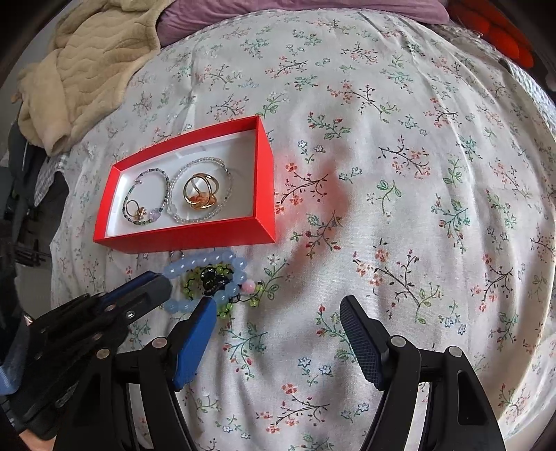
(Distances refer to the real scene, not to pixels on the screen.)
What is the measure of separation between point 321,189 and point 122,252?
0.254m

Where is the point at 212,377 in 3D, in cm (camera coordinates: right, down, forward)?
(-6.2, 12.6, 16.4)

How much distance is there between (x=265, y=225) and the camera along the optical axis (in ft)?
0.521

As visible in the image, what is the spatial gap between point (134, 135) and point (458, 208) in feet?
1.581

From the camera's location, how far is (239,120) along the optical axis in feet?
0.535

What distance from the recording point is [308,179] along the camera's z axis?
0.204 m

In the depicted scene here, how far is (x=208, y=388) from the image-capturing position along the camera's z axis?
0.528 ft

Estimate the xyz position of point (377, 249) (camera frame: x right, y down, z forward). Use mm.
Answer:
(83, 5, 168)

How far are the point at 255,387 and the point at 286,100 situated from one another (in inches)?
12.55

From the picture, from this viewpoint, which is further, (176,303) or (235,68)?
(235,68)

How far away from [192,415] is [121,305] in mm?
150

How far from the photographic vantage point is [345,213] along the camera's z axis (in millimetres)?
178

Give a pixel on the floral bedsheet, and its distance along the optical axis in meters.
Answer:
(400,208), 0.170 meters

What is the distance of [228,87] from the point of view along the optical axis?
0.838 feet

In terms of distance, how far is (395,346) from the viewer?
0.069 m

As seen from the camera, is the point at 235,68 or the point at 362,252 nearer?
the point at 362,252

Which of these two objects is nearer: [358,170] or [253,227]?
[253,227]

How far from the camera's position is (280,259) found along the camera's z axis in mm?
189
